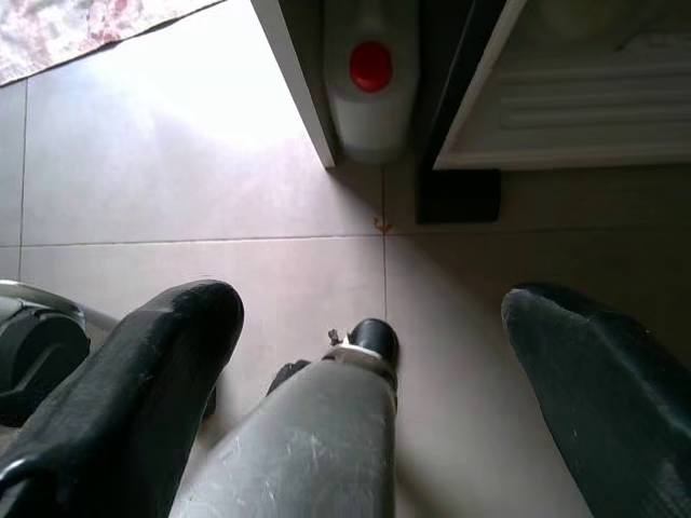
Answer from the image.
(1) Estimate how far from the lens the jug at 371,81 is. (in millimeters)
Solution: Roughly 414 millimeters
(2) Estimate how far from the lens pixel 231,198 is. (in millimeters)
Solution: Roughly 669 millimeters
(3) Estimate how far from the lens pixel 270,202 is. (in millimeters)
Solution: Roughly 661 millimeters
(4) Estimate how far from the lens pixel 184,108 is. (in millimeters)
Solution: Roughly 693 millimeters
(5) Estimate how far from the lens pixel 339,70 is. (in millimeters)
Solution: Roughly 412 millimeters
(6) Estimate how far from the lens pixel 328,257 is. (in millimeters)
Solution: Roughly 644 millimeters
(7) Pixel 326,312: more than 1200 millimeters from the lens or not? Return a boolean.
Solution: False
